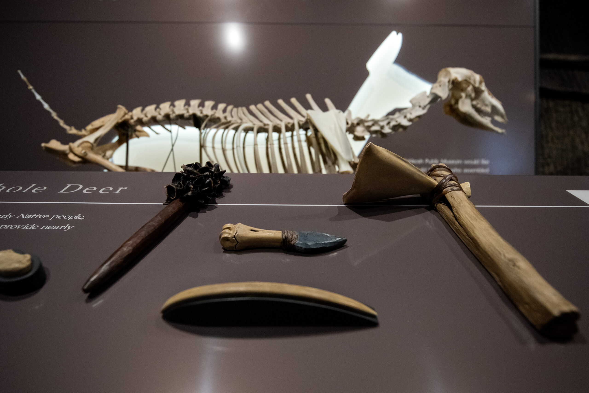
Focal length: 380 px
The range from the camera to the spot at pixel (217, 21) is 1.5 m.
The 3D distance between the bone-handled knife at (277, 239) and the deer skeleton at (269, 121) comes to 0.8 m.
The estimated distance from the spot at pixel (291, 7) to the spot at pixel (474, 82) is 0.7 m.
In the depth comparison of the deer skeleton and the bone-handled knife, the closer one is the bone-handled knife.
